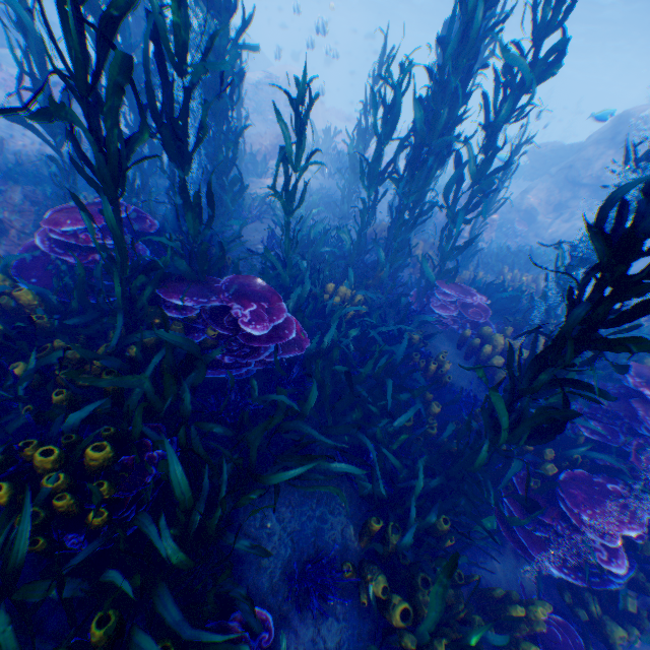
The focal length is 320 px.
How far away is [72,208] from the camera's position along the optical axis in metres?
4.15

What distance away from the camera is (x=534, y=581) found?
4000 millimetres

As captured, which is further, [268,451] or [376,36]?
[376,36]

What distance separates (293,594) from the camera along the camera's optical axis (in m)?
2.94

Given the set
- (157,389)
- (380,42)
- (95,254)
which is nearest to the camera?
(157,389)

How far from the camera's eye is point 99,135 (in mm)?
2594

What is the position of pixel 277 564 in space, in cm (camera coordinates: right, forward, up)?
(-44, 301, -222)

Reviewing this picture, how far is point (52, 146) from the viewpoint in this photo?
185 inches

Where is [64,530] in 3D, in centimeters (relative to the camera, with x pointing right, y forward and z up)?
(-194, 242, -153)

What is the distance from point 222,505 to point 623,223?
12.3ft

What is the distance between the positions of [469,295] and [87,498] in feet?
21.4

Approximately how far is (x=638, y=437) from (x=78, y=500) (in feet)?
19.9

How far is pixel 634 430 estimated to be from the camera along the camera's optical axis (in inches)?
169

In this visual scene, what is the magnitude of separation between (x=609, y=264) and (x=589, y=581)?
359cm

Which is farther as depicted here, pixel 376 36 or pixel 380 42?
pixel 380 42

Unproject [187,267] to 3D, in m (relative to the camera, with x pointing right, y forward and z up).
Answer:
(-1.69, 3.99, 0.71)

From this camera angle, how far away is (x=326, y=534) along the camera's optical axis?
3.42m

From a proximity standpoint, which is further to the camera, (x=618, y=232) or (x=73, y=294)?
(x=73, y=294)

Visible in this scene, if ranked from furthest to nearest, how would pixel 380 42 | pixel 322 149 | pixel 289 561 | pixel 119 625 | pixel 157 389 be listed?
pixel 380 42 → pixel 322 149 → pixel 157 389 → pixel 289 561 → pixel 119 625

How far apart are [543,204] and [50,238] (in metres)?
17.5

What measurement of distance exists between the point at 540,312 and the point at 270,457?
514 cm

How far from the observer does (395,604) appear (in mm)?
2984

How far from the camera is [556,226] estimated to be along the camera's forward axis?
45.3 feet
